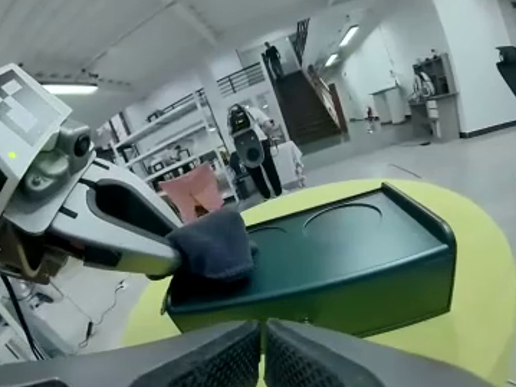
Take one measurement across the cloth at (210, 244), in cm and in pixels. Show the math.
Real size ≈ 6.3 cm
Edges: (202, 216), (224, 285)
Apparent size = √((224 - 202)² + (285 - 216)²) = 72 px
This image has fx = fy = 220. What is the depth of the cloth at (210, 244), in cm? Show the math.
Depth = focal length × real size / apparent size = 220 × 6.3 / 72 = 19.2 cm
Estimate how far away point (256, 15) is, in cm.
281.6
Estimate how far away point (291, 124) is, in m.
5.831
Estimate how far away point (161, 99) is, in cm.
478.7
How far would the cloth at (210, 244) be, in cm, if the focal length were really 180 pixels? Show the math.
Depth = focal length × real size / apparent size = 180 × 6.3 / 72 = 15.8 cm
